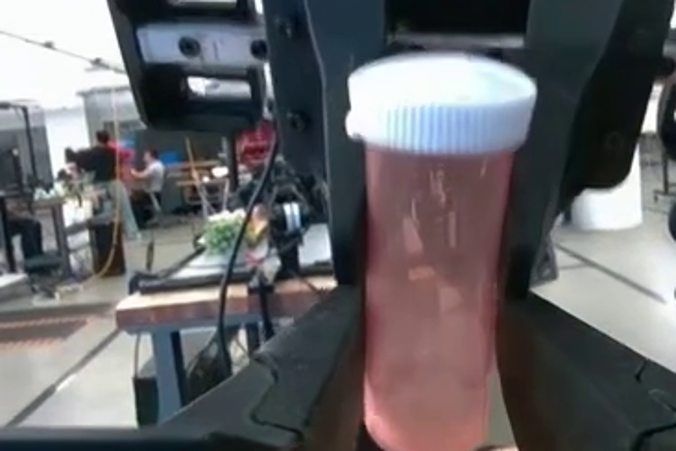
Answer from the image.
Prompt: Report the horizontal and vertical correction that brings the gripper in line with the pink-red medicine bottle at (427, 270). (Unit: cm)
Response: 0.4 to the left, 1.5 up

